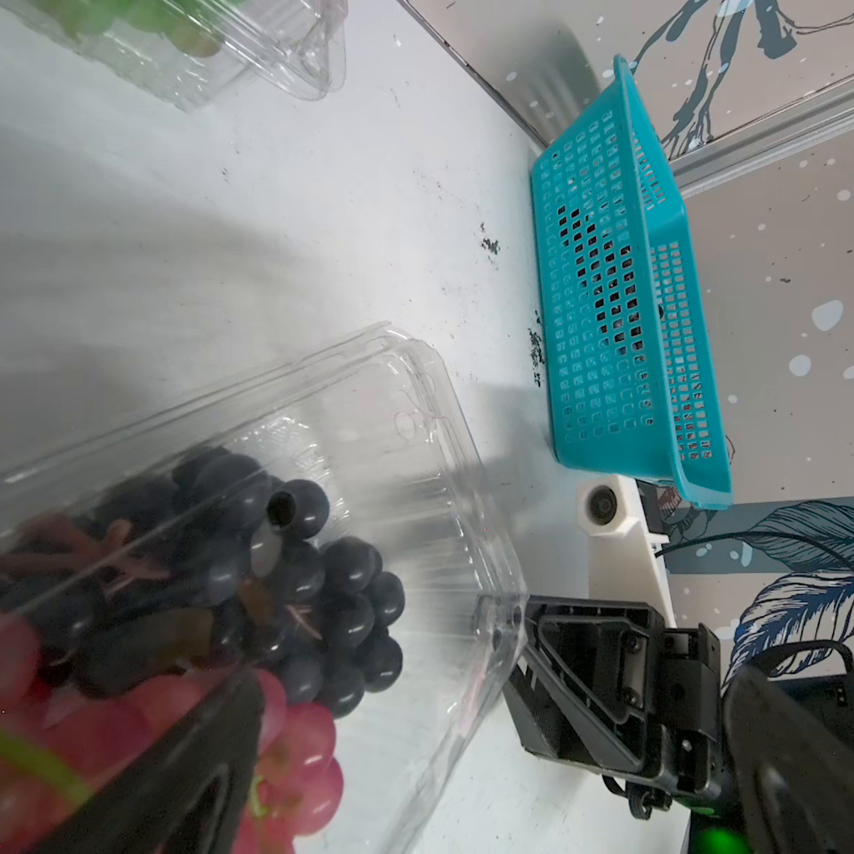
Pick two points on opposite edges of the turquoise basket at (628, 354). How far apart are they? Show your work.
Actual size ≈ 30.1 cm
Edge pixels: (584, 112), (646, 479)
Size in the image = sqrt((646 - 584)^2 + (479 - 112)^2) = 372 px
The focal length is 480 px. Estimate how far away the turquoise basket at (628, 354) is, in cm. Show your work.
Distance = focal length * actual size / size in the image = 480 * 30.1 / 372 = 38.8 cm
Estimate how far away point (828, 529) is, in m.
0.57
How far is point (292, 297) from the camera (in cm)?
21.0
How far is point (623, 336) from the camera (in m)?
0.37
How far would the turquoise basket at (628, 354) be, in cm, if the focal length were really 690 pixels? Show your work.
Distance = focal length * actual size / size in the image = 690 * 30.1 / 372 = 55.8 cm
